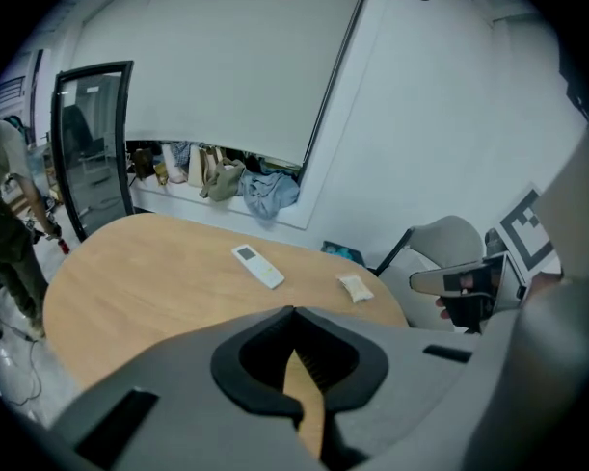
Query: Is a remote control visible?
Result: yes
